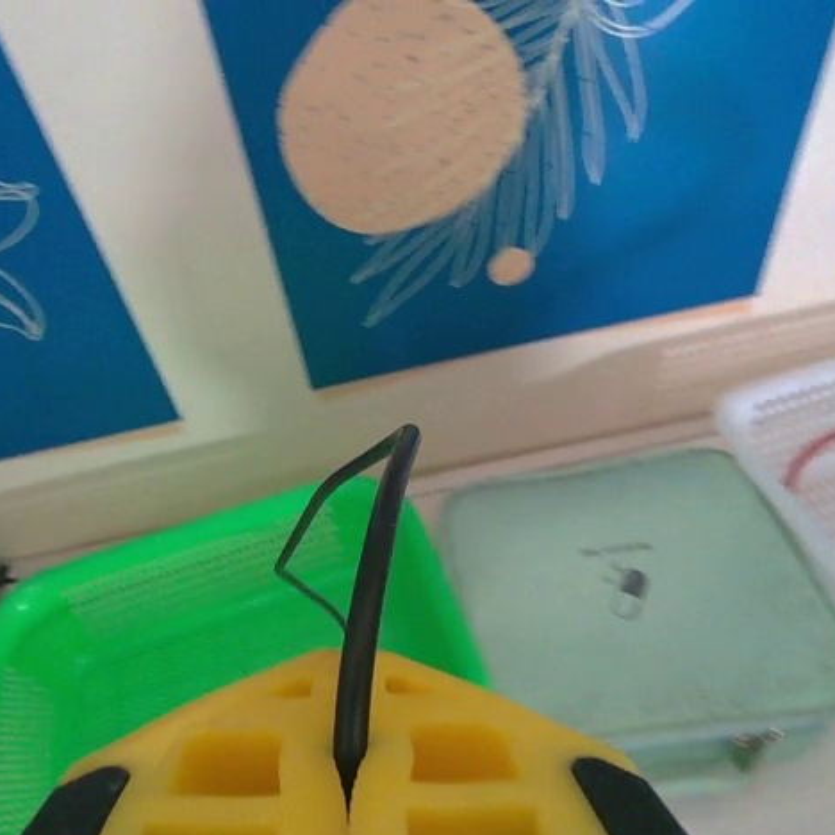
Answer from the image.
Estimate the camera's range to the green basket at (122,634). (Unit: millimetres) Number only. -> 634
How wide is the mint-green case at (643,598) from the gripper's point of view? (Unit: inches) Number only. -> 9.4
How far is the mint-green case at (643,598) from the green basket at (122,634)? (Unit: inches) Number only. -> 17.3
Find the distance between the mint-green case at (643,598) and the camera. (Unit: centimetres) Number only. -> 49.9
